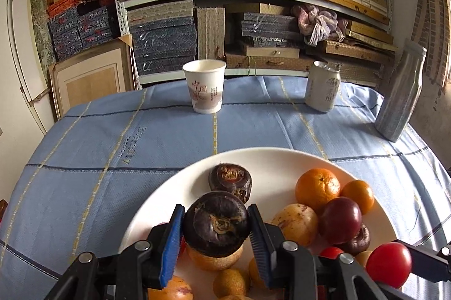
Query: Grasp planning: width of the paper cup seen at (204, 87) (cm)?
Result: 5.9 centimetres
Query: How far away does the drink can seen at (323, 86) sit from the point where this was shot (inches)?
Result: 11.5 inches
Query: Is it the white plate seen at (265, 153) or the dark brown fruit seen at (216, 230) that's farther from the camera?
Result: the white plate
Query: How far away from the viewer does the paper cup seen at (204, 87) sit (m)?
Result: 0.293 metres
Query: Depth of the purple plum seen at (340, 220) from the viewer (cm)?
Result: 11.9 centimetres
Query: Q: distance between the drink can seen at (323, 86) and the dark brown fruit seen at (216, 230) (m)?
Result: 0.326 metres
